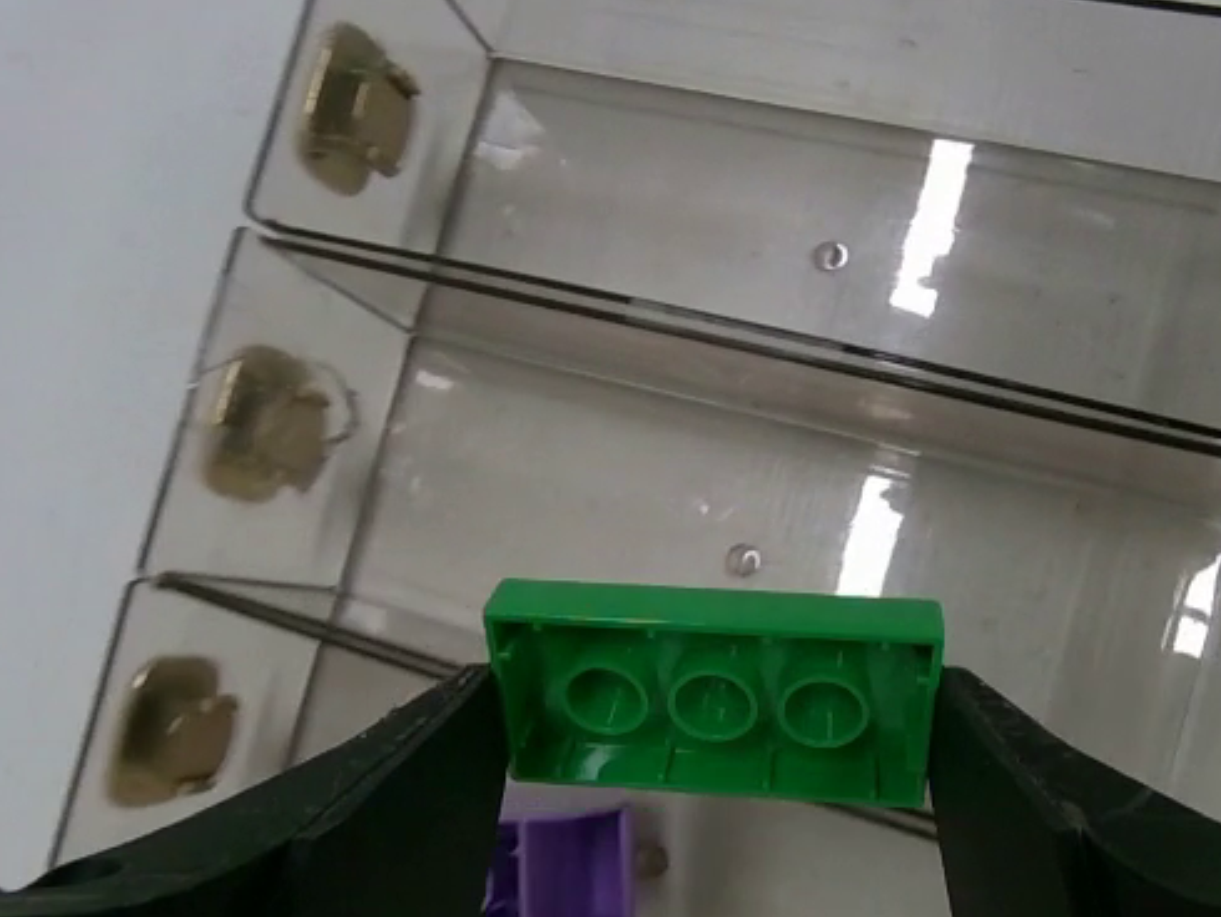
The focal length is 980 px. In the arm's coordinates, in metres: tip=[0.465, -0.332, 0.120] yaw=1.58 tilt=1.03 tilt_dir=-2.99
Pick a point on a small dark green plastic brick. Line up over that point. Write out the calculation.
Small dark green plastic brick: pixel (636, 686)
Where the gripper would land: (714, 688)
Error right in the picture ≈ -0.006 m
Error up in the picture ≈ 0.000 m
Picture right, in the arm's axes = (cos(yaw), sin(yaw)) = (cos(1.58), sin(1.58)) = (-0.009, 1.000)
Picture up, in the arm's axes = (-sin(yaw), cos(yaw)) = (-1.000, -0.009)
Move = error right * picture right + error up * picture up = -0.006 * (-0.009, 1.000) + 0.000 * (-1.000, -0.009) = (0.000, -0.006) m
Goal = tip + move = (0.465, -0.332) + (0.000, -0.006) = (0.465, -0.338) m
Distance to move = sqrt(0.000^2 + (-0.006)^2) = 0.006 m
Lined up already (within 0.02 m)? 0.006 < 0.02, so yes
